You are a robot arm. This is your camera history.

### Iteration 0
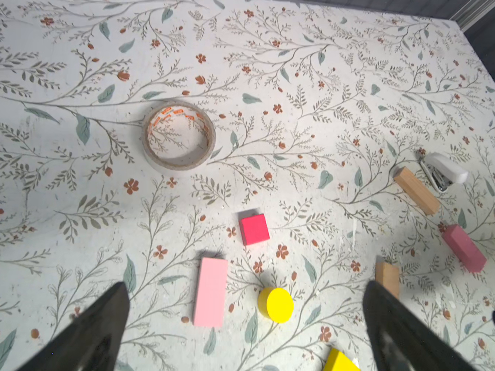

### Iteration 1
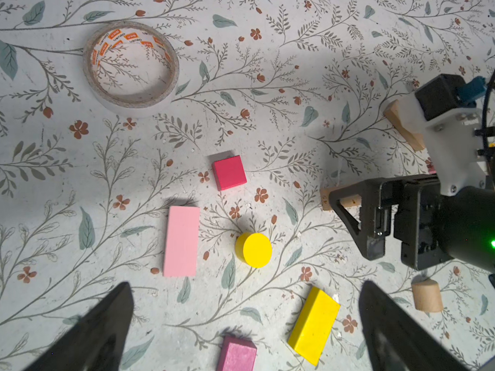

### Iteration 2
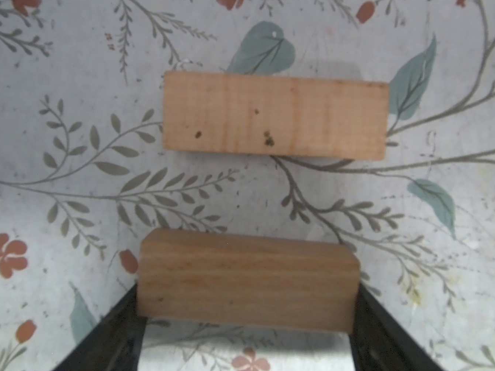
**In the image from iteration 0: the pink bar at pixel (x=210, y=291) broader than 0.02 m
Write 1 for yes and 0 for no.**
1

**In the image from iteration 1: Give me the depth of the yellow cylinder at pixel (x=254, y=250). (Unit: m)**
The yellow cylinder at pixel (x=254, y=250) lies at roughly 0.239 m from the camera.

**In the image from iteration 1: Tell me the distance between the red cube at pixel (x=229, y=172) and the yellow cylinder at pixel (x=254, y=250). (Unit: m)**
From the red cube at pixel (x=229, y=172) to the yellow cylinder at pixel (x=254, y=250) it is 0.078 m.

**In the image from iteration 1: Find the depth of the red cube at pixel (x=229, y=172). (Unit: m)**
In camera coordinates, the red cube at pixel (x=229, y=172) has a depth of 0.265 m.

